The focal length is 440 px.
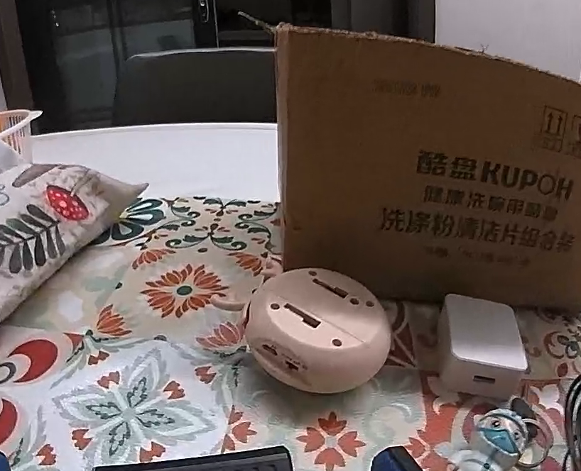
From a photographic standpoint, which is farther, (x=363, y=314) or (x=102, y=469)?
(x=363, y=314)

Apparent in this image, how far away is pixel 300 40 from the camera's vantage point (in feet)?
0.611

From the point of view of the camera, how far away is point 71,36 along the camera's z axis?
1.396 metres

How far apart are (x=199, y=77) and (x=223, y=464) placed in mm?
670

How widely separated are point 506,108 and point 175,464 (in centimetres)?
21.7

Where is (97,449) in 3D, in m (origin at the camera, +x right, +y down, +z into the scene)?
(-0.079, 0.089, 0.154)

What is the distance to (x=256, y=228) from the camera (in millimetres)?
333

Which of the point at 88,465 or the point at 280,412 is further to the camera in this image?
the point at 280,412

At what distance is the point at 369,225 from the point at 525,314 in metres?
0.129

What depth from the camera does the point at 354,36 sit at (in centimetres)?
18.5

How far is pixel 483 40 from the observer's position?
124.9 centimetres

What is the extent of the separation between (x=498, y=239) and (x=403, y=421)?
0.119m

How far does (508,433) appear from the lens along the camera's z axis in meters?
0.147

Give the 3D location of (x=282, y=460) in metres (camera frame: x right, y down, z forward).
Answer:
(0.000, 0.074, 0.132)

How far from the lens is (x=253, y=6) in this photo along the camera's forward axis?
1558 mm

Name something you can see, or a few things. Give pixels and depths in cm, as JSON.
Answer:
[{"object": "cardboard box", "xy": [452, 186], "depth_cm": 21.8}, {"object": "white charger cube", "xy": [480, 342], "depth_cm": 19.9}]

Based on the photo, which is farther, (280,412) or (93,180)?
(93,180)

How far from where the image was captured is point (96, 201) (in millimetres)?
305
